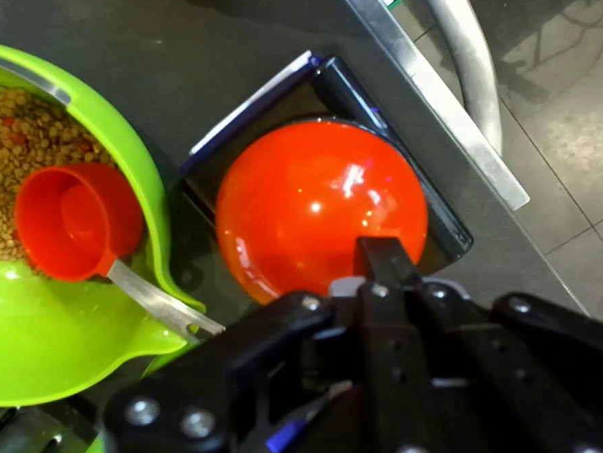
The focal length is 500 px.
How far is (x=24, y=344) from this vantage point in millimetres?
301

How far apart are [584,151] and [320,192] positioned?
117.6cm

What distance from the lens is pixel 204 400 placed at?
0.292 feet

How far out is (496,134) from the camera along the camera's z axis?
35.4 cm

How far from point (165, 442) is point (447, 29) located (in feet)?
1.078

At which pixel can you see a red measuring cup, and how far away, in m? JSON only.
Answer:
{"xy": [69, 223], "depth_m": 0.308}

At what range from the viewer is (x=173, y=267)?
0.330 metres

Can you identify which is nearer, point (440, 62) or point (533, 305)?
point (533, 305)

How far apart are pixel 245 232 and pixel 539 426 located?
128 millimetres

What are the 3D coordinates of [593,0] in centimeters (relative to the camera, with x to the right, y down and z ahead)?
(59.6, -46.1, 102.6)

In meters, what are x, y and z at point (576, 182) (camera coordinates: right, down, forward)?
(0.643, -0.103, 1.183)

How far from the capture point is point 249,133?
0.697 feet

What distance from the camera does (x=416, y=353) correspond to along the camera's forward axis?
9.6 cm

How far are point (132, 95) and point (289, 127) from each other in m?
0.135

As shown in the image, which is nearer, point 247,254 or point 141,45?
point 247,254

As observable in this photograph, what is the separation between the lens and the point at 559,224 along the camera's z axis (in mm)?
1230

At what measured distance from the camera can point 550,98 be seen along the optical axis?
111.2cm

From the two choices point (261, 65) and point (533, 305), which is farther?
point (261, 65)
